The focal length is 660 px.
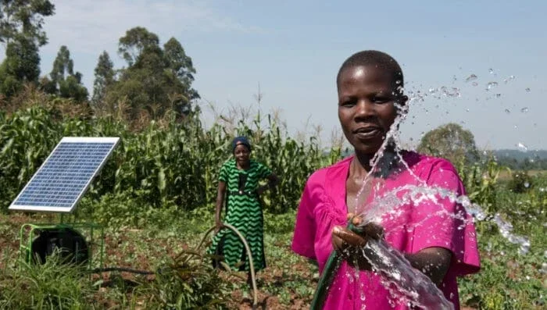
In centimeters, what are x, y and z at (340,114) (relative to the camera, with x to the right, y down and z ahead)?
(19, -11, 184)

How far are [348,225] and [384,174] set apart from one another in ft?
1.23

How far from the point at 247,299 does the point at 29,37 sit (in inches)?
1105

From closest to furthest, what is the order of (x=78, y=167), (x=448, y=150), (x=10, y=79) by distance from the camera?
(x=78, y=167) → (x=448, y=150) → (x=10, y=79)

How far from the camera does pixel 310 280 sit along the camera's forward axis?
5965mm

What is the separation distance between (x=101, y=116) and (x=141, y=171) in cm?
156

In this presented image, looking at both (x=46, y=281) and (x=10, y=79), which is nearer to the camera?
(x=46, y=281)

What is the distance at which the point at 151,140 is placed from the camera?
38.1ft

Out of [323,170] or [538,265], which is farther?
[538,265]

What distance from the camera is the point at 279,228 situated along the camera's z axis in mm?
9750

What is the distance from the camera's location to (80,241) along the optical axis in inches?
182

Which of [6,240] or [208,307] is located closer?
[208,307]

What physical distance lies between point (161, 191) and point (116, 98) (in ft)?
71.2

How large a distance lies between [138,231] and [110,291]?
4525 millimetres

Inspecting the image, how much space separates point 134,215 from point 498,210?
19.9 ft

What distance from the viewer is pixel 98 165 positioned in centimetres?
487

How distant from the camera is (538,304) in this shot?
5.20 meters

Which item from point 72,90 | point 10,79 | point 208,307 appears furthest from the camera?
point 72,90

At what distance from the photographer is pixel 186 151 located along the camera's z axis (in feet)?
37.8

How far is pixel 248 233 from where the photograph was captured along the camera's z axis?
5969mm

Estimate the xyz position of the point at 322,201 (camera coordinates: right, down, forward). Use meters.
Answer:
(0.14, 0.14, 1.93)

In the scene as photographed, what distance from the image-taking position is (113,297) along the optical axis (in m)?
4.20

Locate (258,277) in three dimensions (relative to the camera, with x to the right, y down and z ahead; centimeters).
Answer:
(-14, 111, 594)
